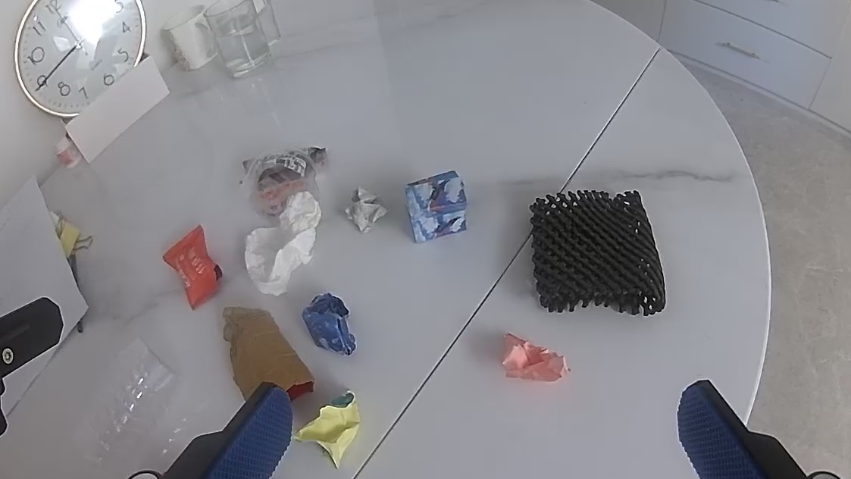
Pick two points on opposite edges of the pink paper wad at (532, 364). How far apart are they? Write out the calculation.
True span: about 4.7 cm
Endpoints: (503, 352), (562, 377)
Apparent span = sqrt((562 - 503)^2 + (377 - 352)^2) = 64 px
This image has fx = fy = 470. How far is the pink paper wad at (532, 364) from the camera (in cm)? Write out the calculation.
Depth = focal length * true span / apparent span = 470 * 4.7 / 64 = 34.5 cm
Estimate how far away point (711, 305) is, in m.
0.379
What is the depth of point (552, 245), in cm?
39.2
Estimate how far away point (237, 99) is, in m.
0.601
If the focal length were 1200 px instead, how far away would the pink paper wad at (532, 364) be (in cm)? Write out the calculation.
Depth = focal length * true span / apparent span = 1200 * 4.7 / 64 = 88.1 cm
